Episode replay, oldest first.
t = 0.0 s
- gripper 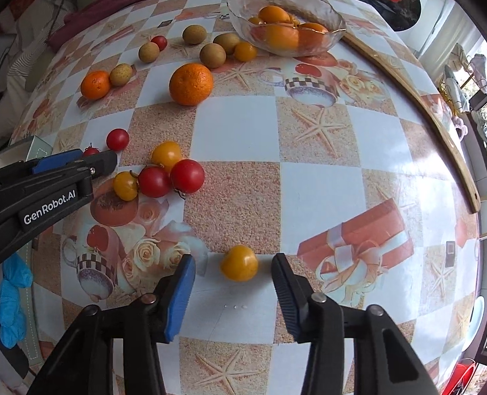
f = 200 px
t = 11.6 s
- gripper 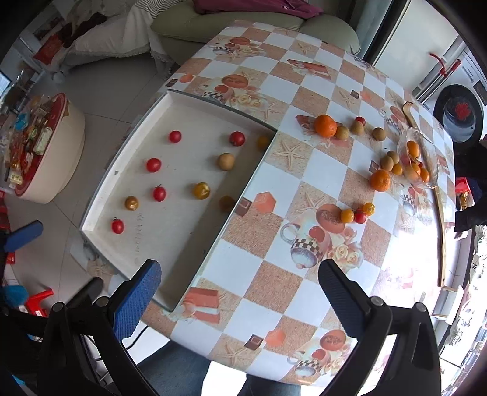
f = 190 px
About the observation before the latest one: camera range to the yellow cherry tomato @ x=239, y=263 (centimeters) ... 10.8
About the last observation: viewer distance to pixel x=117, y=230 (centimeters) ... 23.9
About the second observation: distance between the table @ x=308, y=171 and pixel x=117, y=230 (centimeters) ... 30.2
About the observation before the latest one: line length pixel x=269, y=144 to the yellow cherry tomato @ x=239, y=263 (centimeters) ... 8.6
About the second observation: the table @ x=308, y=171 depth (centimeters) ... 26.7
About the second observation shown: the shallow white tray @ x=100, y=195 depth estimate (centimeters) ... 24.8
